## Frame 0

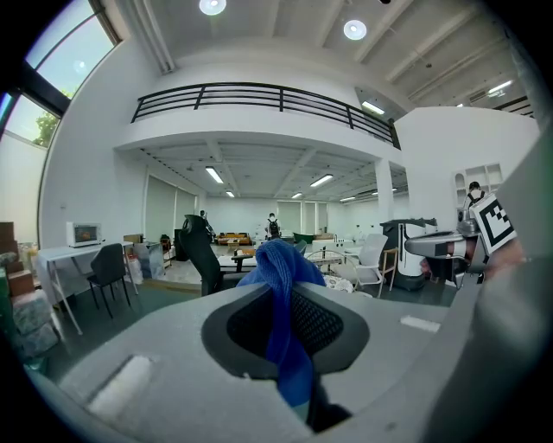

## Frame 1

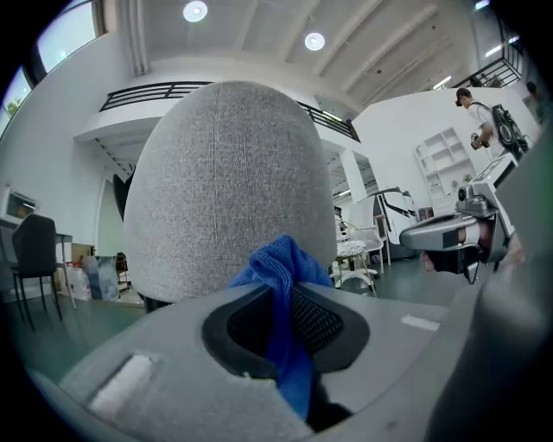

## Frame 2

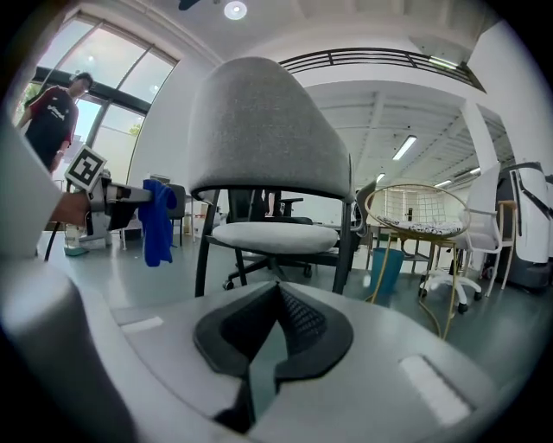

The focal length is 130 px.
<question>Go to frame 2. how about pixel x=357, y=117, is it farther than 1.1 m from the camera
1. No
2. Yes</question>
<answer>2.</answer>
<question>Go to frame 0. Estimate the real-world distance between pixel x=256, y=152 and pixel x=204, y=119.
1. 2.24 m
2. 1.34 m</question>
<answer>2.</answer>
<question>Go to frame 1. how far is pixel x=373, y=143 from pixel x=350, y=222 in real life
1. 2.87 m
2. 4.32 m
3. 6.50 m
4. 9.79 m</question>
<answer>1.</answer>
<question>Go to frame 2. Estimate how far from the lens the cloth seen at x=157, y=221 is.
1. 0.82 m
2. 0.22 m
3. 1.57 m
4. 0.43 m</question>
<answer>2.</answer>
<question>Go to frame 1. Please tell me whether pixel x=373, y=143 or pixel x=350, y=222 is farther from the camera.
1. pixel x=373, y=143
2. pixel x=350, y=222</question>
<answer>1.</answer>
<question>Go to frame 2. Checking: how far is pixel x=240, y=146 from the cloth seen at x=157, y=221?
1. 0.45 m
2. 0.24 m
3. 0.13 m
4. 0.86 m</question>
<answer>2.</answer>
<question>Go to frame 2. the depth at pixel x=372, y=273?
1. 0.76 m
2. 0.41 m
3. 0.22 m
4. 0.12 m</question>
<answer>1.</answer>
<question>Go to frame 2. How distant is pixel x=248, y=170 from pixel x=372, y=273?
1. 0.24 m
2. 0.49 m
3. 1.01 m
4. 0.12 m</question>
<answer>3.</answer>
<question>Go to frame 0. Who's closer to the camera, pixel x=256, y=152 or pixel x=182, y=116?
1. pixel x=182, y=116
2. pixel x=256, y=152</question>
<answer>1.</answer>
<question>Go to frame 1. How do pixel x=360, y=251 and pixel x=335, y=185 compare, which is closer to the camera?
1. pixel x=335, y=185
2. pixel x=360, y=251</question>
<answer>2.</answer>
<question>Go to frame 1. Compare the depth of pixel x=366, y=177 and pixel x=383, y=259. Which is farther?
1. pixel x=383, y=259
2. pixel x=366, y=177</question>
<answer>2.</answer>
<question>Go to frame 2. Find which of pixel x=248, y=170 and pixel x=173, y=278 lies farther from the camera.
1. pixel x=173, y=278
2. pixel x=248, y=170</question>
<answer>1.</answer>
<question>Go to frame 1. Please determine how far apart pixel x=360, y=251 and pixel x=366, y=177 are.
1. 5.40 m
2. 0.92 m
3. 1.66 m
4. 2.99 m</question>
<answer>1.</answer>
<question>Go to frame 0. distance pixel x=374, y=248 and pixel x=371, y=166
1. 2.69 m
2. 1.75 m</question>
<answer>1.</answer>
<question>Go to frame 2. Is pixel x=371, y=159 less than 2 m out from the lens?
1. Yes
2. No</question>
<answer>2.</answer>
